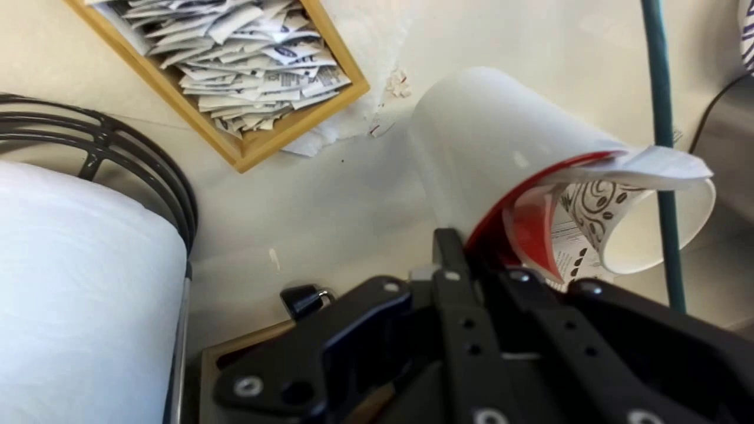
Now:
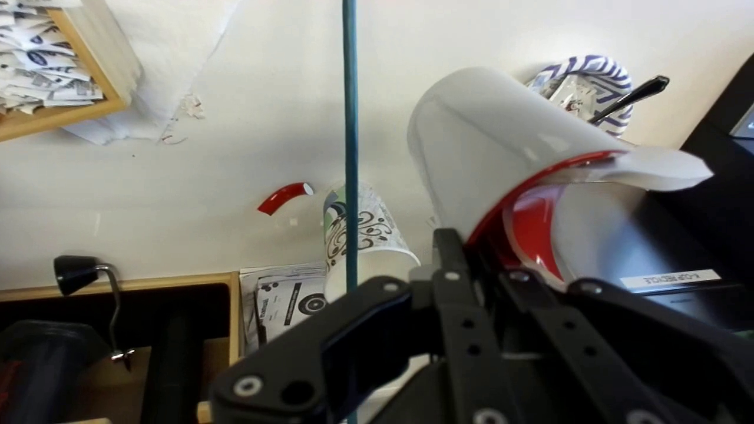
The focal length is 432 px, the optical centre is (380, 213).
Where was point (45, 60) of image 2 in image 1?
[293, 52]
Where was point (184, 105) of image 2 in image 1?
[390, 85]
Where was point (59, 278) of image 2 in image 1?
[292, 310]
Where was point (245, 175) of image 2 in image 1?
hidden
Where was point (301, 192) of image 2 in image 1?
hidden
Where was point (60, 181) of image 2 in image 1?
[277, 209]
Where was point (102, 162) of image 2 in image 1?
[314, 177]
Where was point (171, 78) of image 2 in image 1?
[376, 55]
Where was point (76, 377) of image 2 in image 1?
hidden
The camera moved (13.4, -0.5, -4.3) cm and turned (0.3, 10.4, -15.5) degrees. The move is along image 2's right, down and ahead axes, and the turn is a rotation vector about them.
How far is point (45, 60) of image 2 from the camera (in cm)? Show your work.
Match in image 1: (293, 52)
Lens distortion: small
With the camera's turn undone = (293, 52) rotated by (-0.3, -10.4, 15.5) degrees = (258, 18)
Disparity in x = 258 − 45 = 213 px
Pixels from centre = 258 − 380 = -122 px
Depth = (focal length × move right − pixels from centre × move ahead) ÷ disparity = (432 × 13.4 − (-122) × (-4.3)) ÷ 213 = (5788.8 − 524.6) ÷ 213 = 5264.2 ÷ 213 = 24.7 cm
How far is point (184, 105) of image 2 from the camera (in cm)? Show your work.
Match in image 1: (390, 85)
Lens distortion: small
With the camera's turn undone = (390, 85) rotated by (-0.3, -10.4, 15.5) degrees = (346, 84)
Disparity in x = 346 − 184 = 162 px
Pixels from centre = 346 − 380 = -34 px
Depth = (focal length × move right − pixels from centre × move ahead) ÷ disparity = (432 × 13.4 − (-34) × (-4.3)) ÷ 162 = (5788.8 − 146.2) ÷ 162 = 5642.6 ÷ 162 = 34.8 cm
